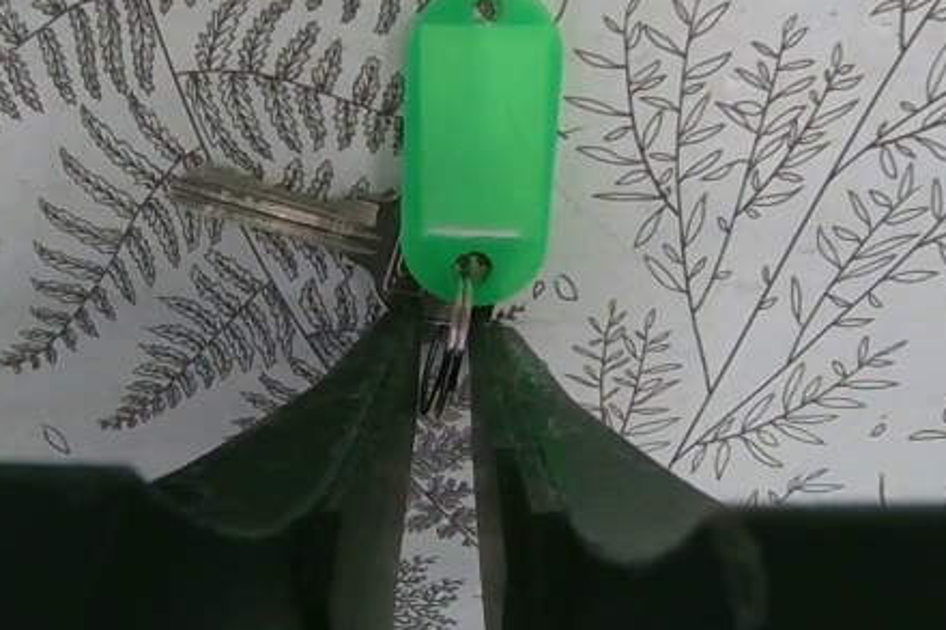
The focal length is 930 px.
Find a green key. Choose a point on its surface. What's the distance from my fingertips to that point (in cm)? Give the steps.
Where the fingertips would meet: at (435, 345), depth ≈ 14.9 cm
Green key: at (486, 52), depth ≈ 12.2 cm
Forward = object depth − fingertip depth = 12.2 − 14.9 = -2.7 cm
Right of the fingertips ≈ 0.7 cm
Down from the fingertips ≈ -4.2 cm
Total distance = √(forward² + right² + down²) = √((-2.7)² + 0.7² + (-4.2)²) = 5.0 cm
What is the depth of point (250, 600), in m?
0.050
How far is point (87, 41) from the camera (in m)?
0.132
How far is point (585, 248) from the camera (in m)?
0.145
